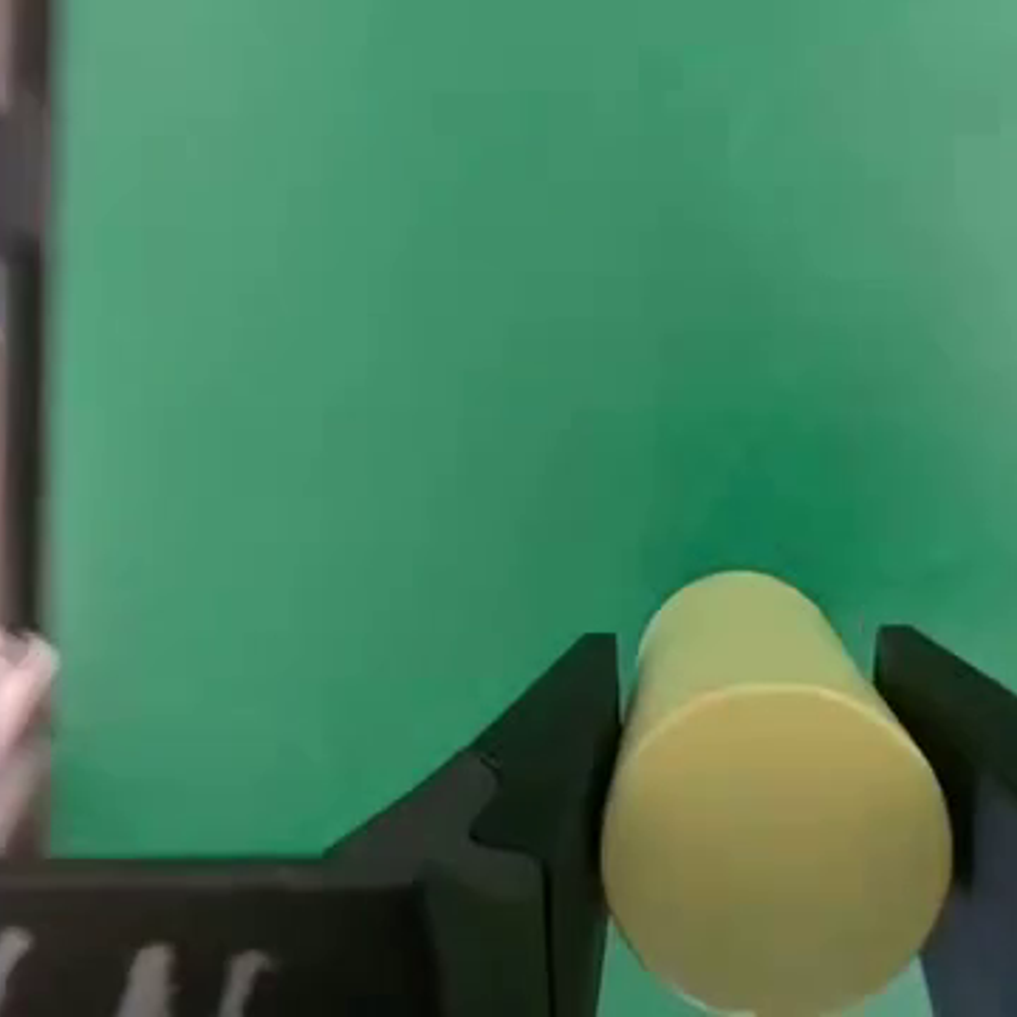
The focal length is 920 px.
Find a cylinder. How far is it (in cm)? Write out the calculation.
Position in the image: (772, 831)
Edges: (617, 767), (949, 836)
Size in pixels = sqrt((949 - 617)^2 + (836 - 767)^2) = 339 px
Physical size: about 2.7 cm
Distance = focal length * physical size / size in pixels = 920 * 2.7 / 339 = 7.3 cm
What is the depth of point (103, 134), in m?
0.16
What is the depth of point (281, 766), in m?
0.17
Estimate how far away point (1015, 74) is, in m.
0.13
